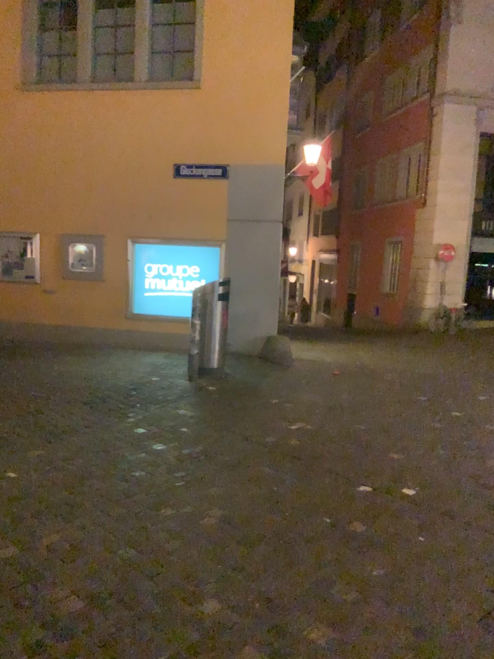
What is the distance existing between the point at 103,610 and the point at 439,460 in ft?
9.47

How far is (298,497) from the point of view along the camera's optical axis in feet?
11.6

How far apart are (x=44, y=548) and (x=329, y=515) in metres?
1.60

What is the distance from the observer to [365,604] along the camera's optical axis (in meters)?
2.42

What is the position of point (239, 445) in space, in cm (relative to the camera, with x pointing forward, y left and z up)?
(447, 5, -100)

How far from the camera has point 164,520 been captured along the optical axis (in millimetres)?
3133

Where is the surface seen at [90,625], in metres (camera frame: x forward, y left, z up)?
(2.24, 0.63, -1.23)

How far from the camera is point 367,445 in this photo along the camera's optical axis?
15.0 ft

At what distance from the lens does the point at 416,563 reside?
278 cm

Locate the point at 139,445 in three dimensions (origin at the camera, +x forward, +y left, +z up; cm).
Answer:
(436, 85, -97)

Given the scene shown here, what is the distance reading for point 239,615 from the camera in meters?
2.33

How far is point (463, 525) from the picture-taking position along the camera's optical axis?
10.6 feet

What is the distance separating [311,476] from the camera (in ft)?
12.7

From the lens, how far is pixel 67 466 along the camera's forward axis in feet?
12.7

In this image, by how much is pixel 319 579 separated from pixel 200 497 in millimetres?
1072
